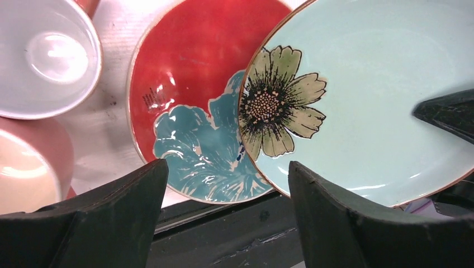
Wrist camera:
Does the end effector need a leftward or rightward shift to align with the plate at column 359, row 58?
right
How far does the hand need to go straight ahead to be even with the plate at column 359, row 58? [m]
0.079 meters
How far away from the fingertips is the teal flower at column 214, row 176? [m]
0.116 meters
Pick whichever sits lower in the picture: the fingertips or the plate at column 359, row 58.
the fingertips
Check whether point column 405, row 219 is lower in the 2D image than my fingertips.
yes
